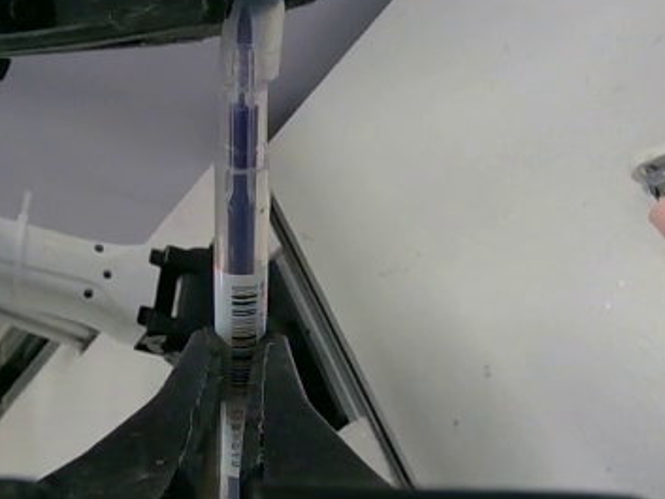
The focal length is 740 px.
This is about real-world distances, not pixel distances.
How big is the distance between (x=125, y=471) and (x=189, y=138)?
760 mm

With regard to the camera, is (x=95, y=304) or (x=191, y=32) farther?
(x=95, y=304)

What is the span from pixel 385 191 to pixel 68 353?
500 millimetres

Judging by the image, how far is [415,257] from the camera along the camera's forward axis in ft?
1.918

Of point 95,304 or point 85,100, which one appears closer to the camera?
point 95,304

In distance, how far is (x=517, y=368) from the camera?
485 mm

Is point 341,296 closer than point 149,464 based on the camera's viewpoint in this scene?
No

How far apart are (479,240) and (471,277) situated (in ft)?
0.095

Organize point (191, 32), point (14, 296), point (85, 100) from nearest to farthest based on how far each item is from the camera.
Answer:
1. point (191, 32)
2. point (14, 296)
3. point (85, 100)

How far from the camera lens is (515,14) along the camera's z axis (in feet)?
2.024

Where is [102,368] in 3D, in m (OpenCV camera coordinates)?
(-0.267, 0.138, 0.837)

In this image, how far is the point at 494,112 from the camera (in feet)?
1.928

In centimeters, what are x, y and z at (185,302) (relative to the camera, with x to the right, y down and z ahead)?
(-10.6, 3.8, 52.6)

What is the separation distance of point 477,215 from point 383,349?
0.402 feet

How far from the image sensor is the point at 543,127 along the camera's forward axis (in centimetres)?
54.9

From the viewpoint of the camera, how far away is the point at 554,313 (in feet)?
1.583

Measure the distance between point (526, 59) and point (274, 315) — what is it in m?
0.296

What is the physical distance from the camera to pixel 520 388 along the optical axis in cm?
47.7

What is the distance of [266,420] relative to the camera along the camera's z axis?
9.7cm

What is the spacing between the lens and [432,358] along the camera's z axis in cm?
53.4

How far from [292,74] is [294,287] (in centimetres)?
26.9

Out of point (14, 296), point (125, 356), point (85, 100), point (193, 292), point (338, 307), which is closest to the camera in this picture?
point (14, 296)

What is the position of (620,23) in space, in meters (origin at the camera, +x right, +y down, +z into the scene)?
(0.203, -0.160, 0.540)
